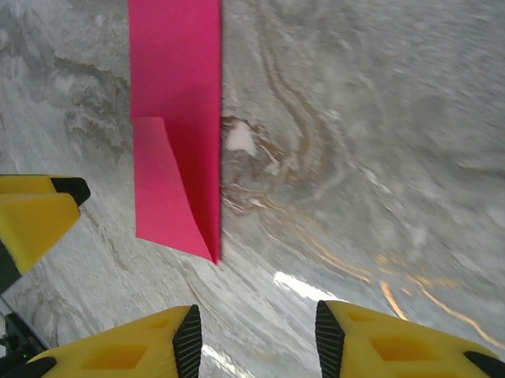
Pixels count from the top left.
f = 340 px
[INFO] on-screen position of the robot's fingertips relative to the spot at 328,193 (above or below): below
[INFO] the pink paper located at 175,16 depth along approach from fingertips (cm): 17
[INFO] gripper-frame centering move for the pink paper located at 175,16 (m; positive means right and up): -0.05, 0.08
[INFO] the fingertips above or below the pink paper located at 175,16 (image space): below
